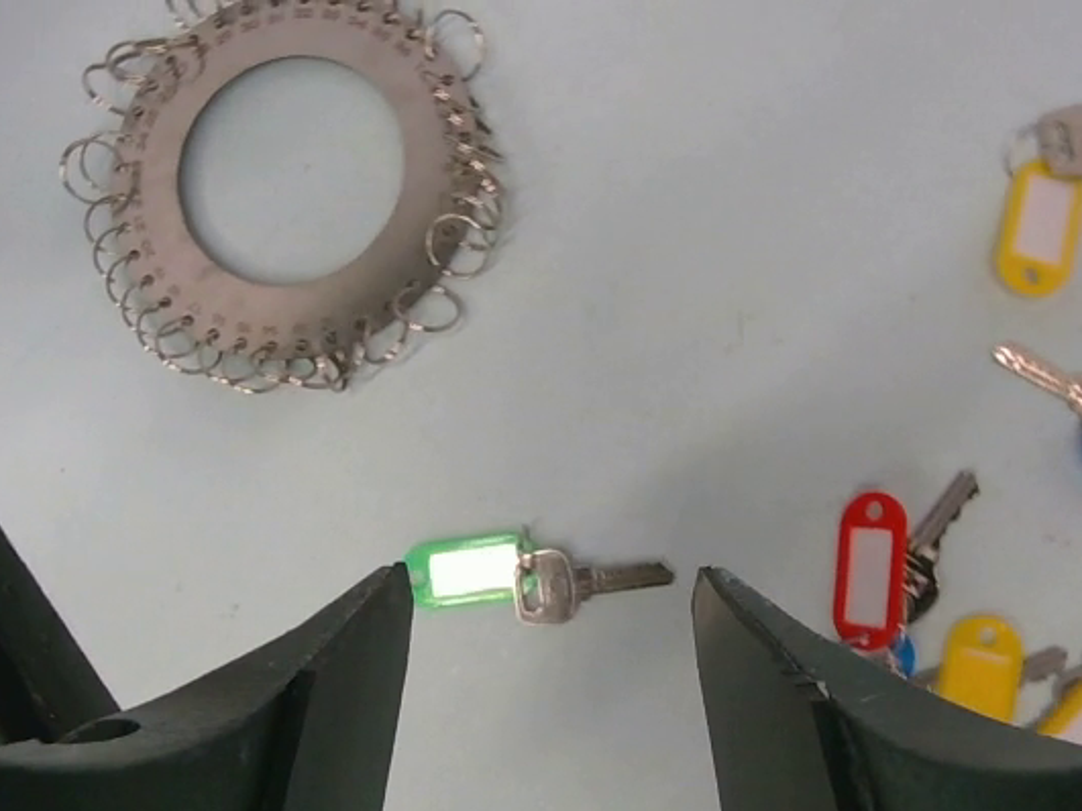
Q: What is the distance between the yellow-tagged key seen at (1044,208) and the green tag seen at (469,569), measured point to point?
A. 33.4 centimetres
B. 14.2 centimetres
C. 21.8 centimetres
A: C
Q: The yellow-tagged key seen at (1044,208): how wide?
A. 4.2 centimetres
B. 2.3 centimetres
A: B
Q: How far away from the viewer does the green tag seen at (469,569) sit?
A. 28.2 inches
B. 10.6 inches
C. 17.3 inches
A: B
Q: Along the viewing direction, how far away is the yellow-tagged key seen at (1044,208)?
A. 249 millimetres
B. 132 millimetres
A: A
